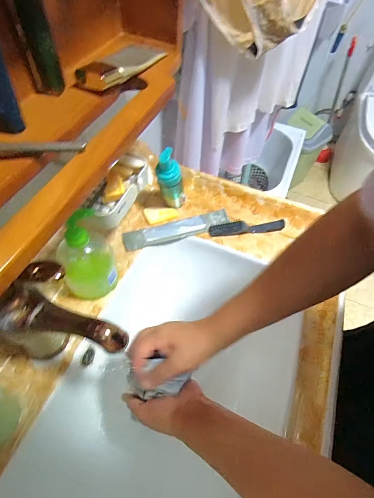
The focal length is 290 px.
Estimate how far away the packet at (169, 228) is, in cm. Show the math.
Edge pixels: (122, 244), (228, 218)
Real size ≈ 22.1 cm
Size in the image = √((228 − 122)² + (244 − 218)²) = 109 px
Distance = focal length × real size ÷ size in the image = 290 × 22.1 ÷ 109 = 58.8 cm
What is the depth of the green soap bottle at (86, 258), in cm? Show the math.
Edge pixels: (83, 227), (83, 300)
Real size ≈ 11.3 cm
Size in the image = 300 − 227 = 73 px
Distance = focal length × real size ÷ size in the image = 290 × 11.3 ÷ 73 = 44.9 cm
